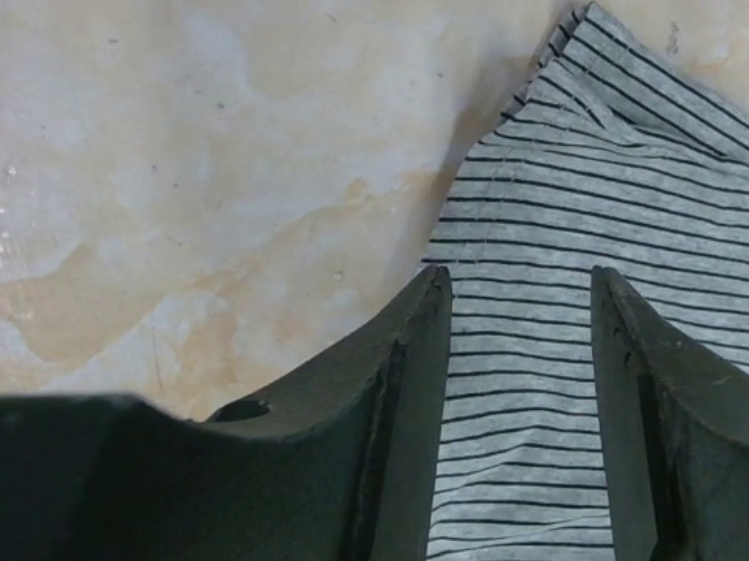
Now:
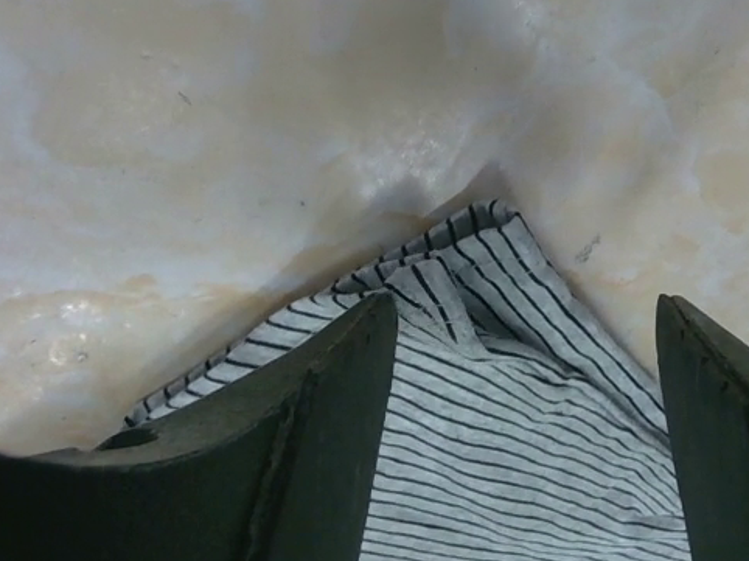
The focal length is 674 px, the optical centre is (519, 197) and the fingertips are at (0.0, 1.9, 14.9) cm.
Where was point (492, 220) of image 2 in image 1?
[577, 20]
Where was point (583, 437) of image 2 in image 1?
out of view
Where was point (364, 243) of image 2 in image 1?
[496, 93]
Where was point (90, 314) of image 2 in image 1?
[332, 230]
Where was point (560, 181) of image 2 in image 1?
out of view
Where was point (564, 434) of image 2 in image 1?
out of view
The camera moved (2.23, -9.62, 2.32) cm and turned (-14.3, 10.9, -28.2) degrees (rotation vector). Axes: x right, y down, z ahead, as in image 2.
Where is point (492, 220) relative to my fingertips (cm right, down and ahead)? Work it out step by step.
Same point in image 1: (577, 20)
Lens distortion: small
Without the rotation = (577, 20) rotated by (14.3, -10.9, 28.2) degrees = (579, -144)
Shift in y = -144 - 220 = -364 px
Pixels from centre = -144 - 197 = -341 px
Depth = (focal length * move down - pixels from centre * move ahead) / shift = (674 * (-9.62) - (-341) * 2.32) / (-364) = (-6483.88 - (-791.12)) / (-364) = -5692.76 / (-364) = 15.6 cm
Right of the camera = (x - centre x) * depth / focal length = (492 - 519) * 15.6 / 674 = -0.6 cm
Down from the camera = (y - centre y) * depth / focal length = (220 - 197) * 15.6 / 674 = 0.5 cm
From the fingertips = (right, down, depth) - fingertips = (-0.6, 0.5, 15.6) - (0.0, 1.9, 14.9) = (-0.6, -1.4, 0.7) cm
Would closing now pinch that exact spot? no
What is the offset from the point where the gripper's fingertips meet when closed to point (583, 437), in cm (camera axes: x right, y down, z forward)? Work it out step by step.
Same point in image 1: out of view, so can't triangulate
Depth by eye: about 23.2 cm
Right of the camera = (x - centre x) * depth / focal length = (583 - 519) * 23.2 / 674 = 2.2 cm
Down from the camera = (y - centre y) * depth / focal length = (437 - 197) * 23.2 / 674 = 8.3 cm
From the fingertips = (right, down, depth) - fingertips = (2.2, 8.3, 23.2) - (0.0, 1.9, 14.9) = (2.2, 6.4, 8.3) cm
Would closing now pinch that exact spot? no
